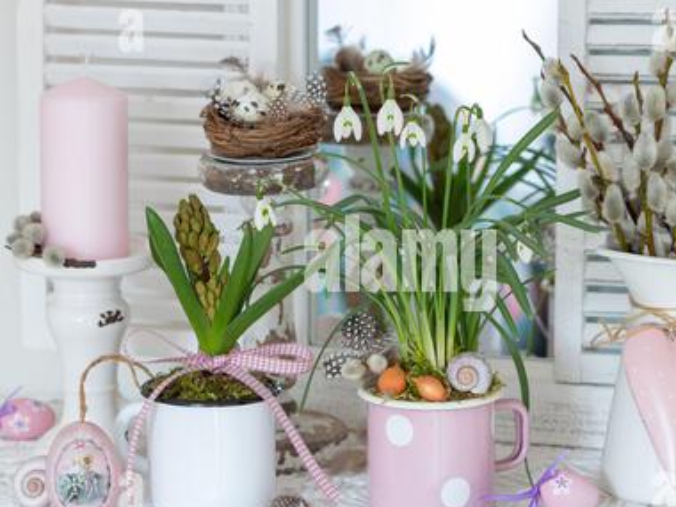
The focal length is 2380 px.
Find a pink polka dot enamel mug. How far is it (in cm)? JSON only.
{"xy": [436, 456], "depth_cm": 173.6}
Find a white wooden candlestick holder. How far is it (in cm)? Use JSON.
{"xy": [88, 328], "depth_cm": 182.3}
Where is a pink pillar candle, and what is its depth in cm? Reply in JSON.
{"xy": [86, 169], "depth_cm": 181.8}
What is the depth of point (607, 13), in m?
1.893
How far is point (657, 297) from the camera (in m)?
1.776
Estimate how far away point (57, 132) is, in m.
1.810
